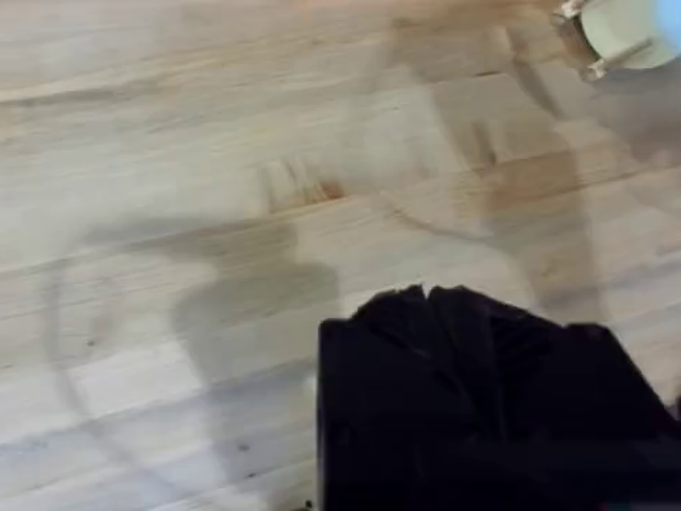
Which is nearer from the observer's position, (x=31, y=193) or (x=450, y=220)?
(x=31, y=193)

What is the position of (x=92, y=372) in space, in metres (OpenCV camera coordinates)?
(-0.211, 0.100, 0.428)

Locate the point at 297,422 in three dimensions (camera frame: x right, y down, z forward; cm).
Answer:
(-4.0, 15.4, 47.3)

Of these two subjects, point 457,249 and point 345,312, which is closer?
point 345,312

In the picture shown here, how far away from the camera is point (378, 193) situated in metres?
0.499

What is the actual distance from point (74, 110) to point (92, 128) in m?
0.021

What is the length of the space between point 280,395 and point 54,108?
317 mm

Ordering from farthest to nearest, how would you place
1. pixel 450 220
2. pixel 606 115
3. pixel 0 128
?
pixel 606 115, pixel 450 220, pixel 0 128

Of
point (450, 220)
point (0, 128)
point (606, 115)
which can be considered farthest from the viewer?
point (606, 115)

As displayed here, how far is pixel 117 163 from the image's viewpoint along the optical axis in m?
0.436

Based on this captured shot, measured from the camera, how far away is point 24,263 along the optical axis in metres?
0.415

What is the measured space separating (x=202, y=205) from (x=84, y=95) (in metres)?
0.134

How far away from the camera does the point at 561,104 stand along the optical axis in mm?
555

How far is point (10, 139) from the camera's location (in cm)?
41.4

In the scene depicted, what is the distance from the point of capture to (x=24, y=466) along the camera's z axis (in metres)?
0.412

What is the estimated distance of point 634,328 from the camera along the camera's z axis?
0.573 m

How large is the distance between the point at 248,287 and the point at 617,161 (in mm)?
414

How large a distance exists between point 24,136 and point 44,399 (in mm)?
220

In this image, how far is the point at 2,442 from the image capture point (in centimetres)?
40.8

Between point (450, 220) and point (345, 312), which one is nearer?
point (345, 312)

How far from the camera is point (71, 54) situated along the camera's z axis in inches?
16.82

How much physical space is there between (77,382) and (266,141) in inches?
10.50

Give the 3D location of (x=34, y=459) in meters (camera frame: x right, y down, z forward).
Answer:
(-0.255, 0.170, 0.414)
